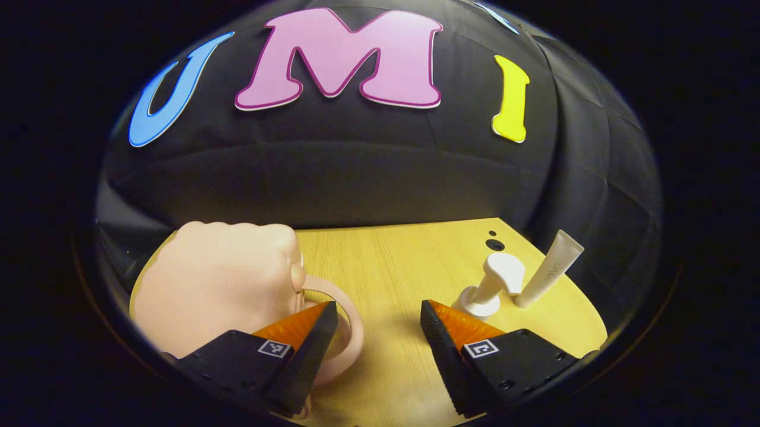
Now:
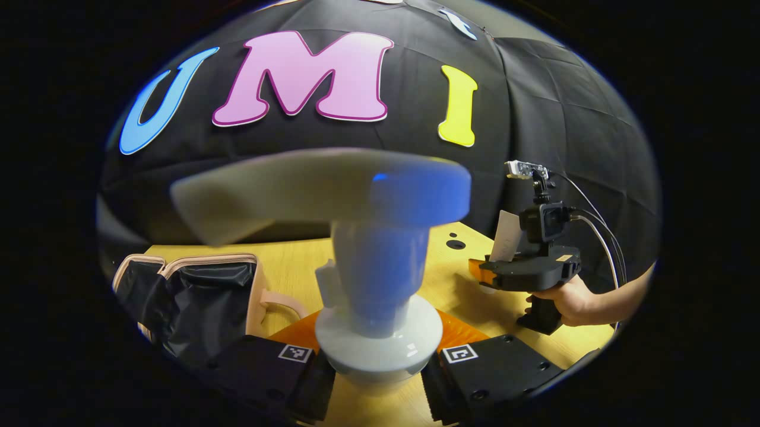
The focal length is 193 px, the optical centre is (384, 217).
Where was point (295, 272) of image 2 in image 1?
[330, 261]
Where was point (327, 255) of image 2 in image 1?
[364, 246]
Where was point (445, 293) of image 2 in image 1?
hidden
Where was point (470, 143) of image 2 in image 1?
[521, 139]
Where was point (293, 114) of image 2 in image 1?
[332, 96]
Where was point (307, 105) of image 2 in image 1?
[349, 86]
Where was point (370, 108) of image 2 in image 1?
[422, 94]
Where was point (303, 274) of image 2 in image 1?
[337, 264]
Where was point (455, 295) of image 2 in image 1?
hidden
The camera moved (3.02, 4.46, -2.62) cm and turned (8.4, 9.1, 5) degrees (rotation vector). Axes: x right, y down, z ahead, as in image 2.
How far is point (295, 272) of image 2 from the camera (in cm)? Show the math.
Same point in image 1: (330, 261)
Lens distortion: too large to triangulate
Estimated depth ≈ 33.9 cm
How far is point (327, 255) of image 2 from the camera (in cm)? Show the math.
Same point in image 1: (364, 246)
Lens distortion: too large to triangulate
Estimated depth ≈ 41.2 cm
